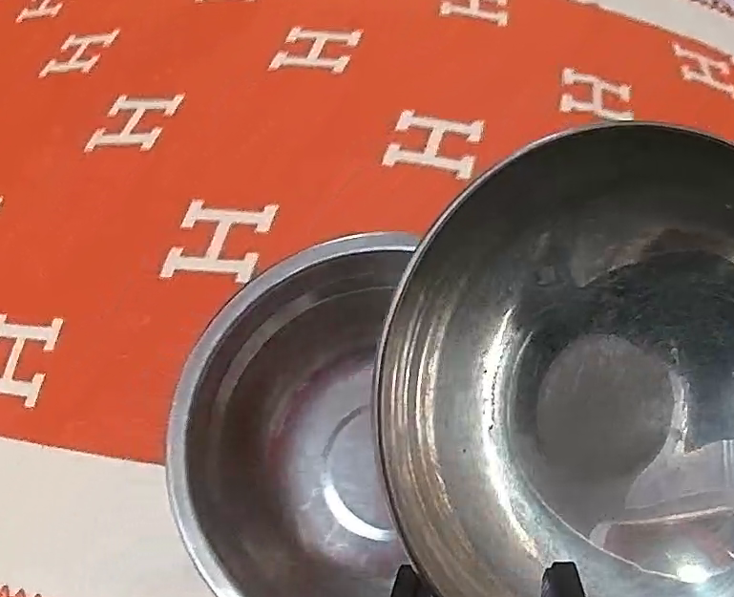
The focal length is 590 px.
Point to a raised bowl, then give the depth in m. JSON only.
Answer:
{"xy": [633, 380], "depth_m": 0.145}

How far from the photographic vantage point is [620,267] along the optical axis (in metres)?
0.139

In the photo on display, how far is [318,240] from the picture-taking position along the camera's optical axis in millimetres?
277

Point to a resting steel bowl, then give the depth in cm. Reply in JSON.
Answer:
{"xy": [281, 448], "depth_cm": 22.0}

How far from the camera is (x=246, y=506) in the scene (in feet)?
0.641

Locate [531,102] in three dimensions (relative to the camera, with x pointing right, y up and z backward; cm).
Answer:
(9.1, 12.0, -32.8)

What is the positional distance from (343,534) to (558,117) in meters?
0.256

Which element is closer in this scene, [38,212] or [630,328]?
[630,328]

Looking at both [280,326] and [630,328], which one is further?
[280,326]

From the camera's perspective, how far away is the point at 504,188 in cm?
12.4

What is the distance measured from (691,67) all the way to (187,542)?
0.428 metres

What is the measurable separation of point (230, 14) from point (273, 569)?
1.149 ft

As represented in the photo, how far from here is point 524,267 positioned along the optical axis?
135 millimetres

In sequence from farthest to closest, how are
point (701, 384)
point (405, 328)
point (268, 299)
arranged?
1. point (268, 299)
2. point (701, 384)
3. point (405, 328)

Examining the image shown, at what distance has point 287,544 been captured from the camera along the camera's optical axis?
0.656ft

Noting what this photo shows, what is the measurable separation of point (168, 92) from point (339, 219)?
15.0cm

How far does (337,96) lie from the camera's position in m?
0.325

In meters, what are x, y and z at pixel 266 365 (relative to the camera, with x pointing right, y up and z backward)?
(-0.037, -0.023, -0.214)

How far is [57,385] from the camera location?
0.801 feet
